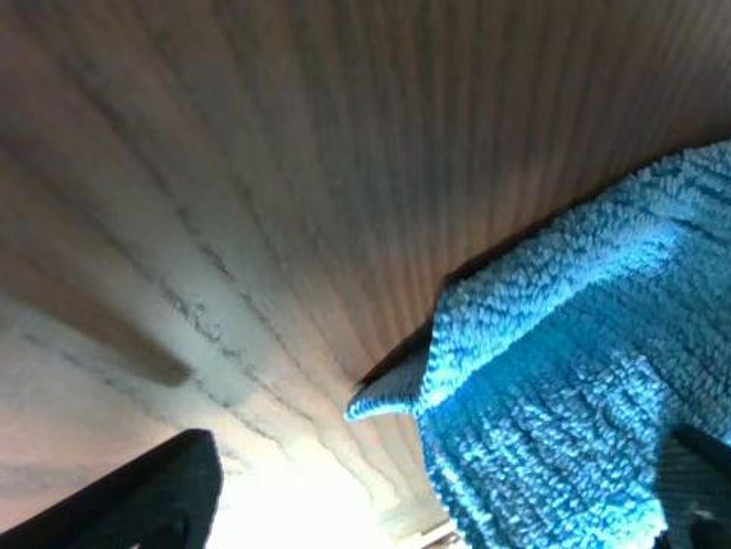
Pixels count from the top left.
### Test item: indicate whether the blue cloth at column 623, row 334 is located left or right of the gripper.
Right.

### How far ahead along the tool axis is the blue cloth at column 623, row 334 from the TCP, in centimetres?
About 1.3 centimetres, forward only.

